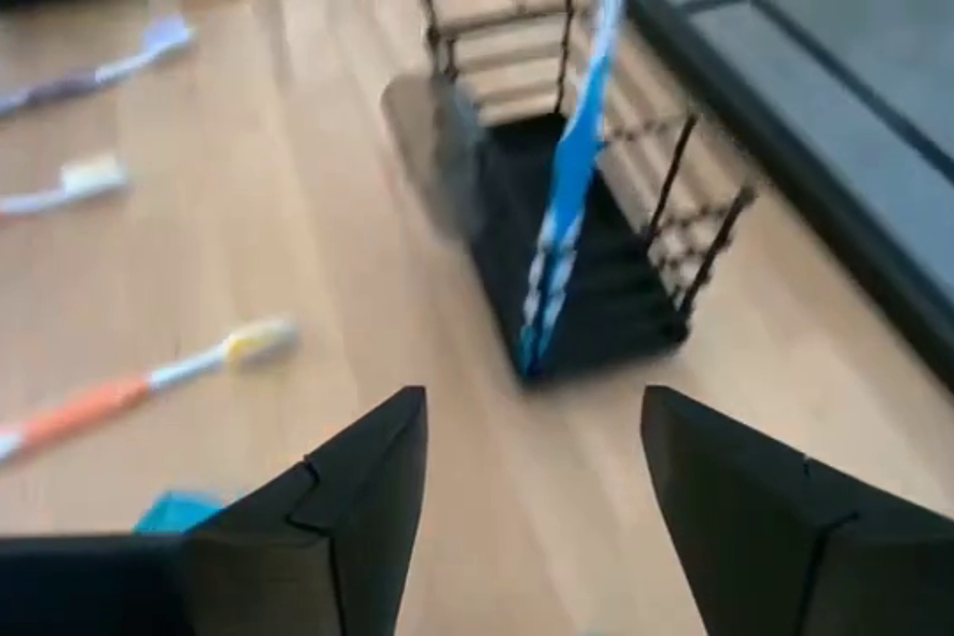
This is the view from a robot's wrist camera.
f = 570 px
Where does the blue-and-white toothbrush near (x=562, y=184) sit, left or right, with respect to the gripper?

right

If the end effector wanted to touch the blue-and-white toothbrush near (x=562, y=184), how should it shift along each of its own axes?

right: 0.013 m / up: 0.030 m / forward: 0.091 m

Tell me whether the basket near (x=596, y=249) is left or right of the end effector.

right

